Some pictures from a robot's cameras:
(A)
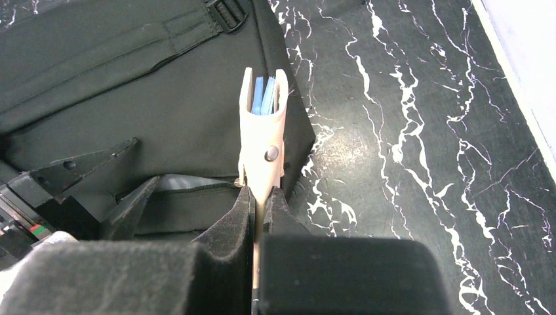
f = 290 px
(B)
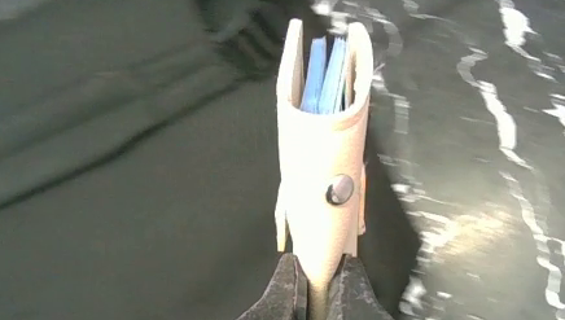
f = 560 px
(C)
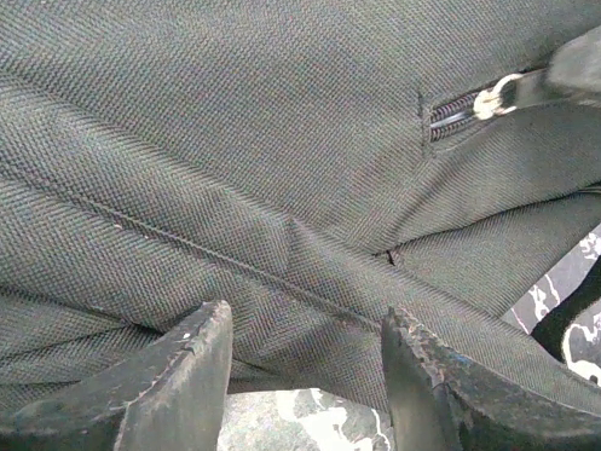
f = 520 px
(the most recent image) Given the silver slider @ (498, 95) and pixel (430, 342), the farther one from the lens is the silver slider @ (498, 95).
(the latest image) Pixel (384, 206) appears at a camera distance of 0.161 m.
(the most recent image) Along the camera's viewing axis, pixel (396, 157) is 0.157 m out.
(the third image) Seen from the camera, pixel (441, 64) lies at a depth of 0.153 m.
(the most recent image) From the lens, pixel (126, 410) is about 0.072 m away.
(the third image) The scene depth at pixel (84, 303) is 0.123 m.
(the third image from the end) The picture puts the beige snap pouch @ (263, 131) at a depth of 0.108 m.
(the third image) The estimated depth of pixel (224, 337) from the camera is 0.130 m.
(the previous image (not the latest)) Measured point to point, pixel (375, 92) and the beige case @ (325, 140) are 0.293 m apart.
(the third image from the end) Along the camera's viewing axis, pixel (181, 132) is 0.291 m out.
